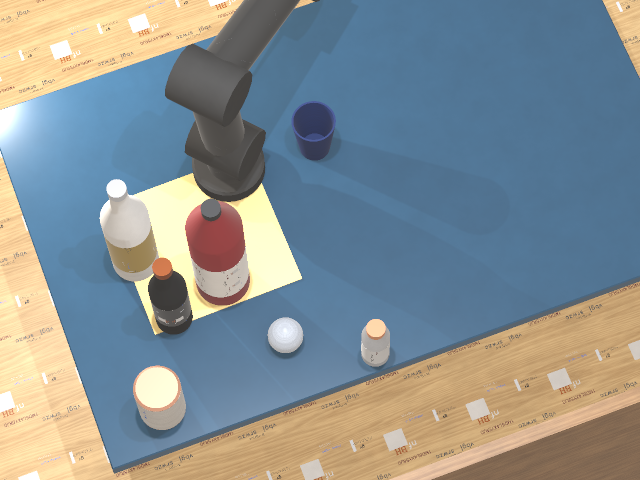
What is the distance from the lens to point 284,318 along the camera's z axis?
3404 millimetres

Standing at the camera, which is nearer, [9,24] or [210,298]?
[210,298]

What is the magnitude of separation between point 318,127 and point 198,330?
396 mm

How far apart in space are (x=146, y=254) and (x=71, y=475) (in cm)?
83.9

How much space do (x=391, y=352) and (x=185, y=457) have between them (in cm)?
80.1

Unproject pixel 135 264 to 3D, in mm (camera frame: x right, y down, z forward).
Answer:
(-293, 39, 3407)

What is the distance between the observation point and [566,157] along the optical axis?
354.7 cm

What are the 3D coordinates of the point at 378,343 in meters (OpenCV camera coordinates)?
(0.091, 0.161, 3.330)

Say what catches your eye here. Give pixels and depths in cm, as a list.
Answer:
- cup (314, 129): 355.4 cm
- bottle (375, 343): 332.9 cm

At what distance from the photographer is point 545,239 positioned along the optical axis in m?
3.495

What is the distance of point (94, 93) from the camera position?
3.603 metres

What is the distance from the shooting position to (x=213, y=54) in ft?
10.480

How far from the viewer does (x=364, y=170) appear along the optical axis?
3544 millimetres

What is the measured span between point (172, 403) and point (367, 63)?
70.7 centimetres

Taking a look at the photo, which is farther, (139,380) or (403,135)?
(403,135)

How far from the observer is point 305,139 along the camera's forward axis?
11.335ft

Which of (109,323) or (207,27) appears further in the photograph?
(207,27)

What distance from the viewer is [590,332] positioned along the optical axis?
4.177 m
